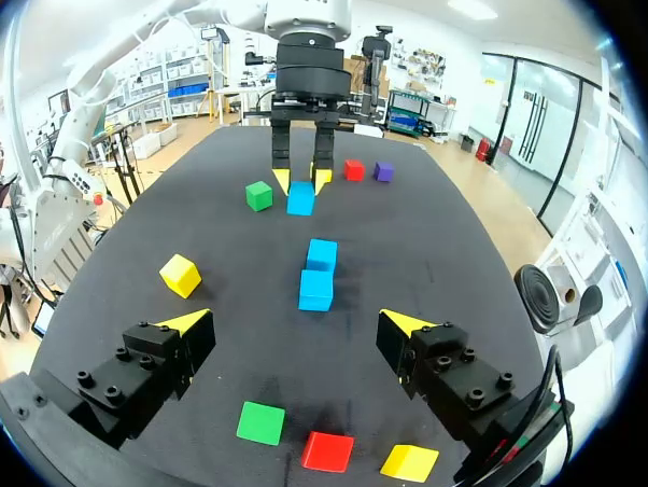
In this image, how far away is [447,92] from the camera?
339.4 cm

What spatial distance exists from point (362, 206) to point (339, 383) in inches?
10.72

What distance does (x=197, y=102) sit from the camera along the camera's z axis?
3.278 m

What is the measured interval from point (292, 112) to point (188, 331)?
22.5 cm

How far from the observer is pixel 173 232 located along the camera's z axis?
0.272 m

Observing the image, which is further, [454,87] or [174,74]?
[454,87]

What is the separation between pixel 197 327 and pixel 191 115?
5.009 m

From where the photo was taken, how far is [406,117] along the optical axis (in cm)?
348.0

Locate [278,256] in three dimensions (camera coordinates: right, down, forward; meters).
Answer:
(-0.055, 0.016, 0.270)

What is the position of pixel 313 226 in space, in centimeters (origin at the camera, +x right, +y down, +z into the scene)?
(-1.4, -2.3, 31.7)

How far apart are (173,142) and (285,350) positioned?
11.118 feet

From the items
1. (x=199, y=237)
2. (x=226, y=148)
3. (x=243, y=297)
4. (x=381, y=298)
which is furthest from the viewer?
(x=226, y=148)

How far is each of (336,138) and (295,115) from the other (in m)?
0.421

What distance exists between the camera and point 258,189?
1.040 ft

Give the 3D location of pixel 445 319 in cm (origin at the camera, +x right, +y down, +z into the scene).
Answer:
(14.3, 8.9, 23.0)

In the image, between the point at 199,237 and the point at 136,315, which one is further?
the point at 199,237

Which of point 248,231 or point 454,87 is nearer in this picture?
point 248,231

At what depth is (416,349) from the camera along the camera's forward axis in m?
0.070

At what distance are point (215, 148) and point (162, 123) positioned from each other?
4.510 metres

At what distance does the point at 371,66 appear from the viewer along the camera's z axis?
1.843 meters

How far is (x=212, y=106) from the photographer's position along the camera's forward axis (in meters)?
3.203

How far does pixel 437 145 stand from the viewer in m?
3.417

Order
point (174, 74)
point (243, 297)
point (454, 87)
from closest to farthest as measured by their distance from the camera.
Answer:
point (243, 297) < point (174, 74) < point (454, 87)
